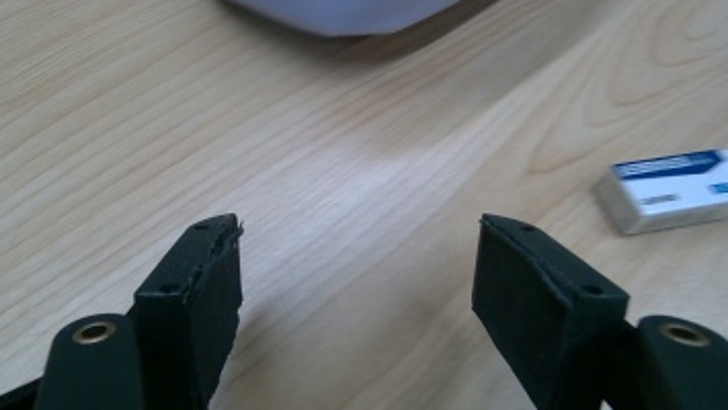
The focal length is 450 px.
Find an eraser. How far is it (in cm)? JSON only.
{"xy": [675, 187], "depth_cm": 12.0}
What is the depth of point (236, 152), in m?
0.14
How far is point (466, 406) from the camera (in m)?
0.10
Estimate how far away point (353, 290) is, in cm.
11.8
